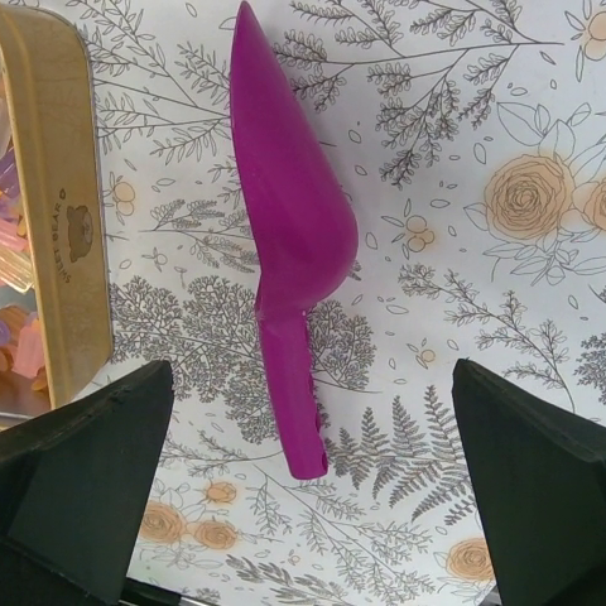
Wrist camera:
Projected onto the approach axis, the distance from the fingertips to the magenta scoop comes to 2.6 inches.
